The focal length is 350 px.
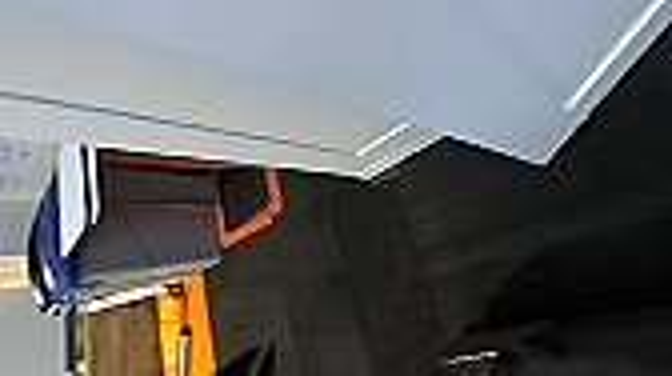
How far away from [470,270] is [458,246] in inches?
2.51

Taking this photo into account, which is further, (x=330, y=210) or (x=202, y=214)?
(x=202, y=214)

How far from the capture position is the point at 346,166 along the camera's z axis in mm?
952

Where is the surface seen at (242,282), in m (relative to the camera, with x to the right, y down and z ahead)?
(-0.379, 0.408, 1.567)

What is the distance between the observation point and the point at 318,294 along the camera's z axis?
3.997 feet

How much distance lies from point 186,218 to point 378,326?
3.274 ft

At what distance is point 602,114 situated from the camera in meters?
0.686

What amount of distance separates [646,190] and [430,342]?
0.581m

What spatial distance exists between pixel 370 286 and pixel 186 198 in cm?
99.5

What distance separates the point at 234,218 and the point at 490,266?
112.8cm

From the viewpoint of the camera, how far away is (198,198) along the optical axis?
1664 mm

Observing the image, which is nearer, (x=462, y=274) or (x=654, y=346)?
(x=654, y=346)

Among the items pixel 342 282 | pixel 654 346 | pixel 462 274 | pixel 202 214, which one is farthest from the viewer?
pixel 202 214

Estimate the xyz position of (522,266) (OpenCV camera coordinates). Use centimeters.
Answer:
(43.5, 16.7, 77.5)

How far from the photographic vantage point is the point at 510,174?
802 mm

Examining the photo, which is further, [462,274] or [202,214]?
[202,214]

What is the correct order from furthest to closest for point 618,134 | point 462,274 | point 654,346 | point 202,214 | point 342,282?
point 202,214
point 342,282
point 462,274
point 618,134
point 654,346

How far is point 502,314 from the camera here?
31.44 inches

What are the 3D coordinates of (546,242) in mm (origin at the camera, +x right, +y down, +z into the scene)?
(470, 109, 744)

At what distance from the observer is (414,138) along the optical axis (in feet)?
2.974

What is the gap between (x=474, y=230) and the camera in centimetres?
85.3

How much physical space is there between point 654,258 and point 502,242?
0.850 ft

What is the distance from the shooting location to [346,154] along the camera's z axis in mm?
921
